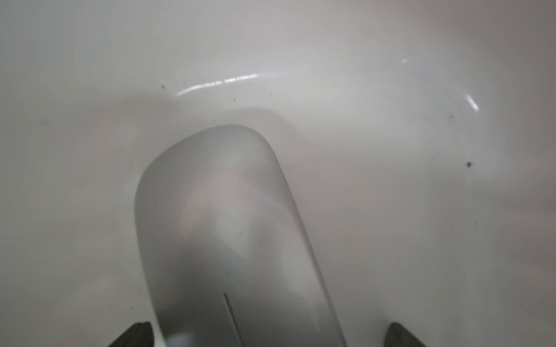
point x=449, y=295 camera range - 99 millimetres
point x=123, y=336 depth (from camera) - 78 millimetres
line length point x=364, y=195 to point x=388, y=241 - 19 millimetres
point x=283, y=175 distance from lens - 104 millimetres
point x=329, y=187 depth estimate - 104 millimetres
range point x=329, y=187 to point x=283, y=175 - 19 millimetres
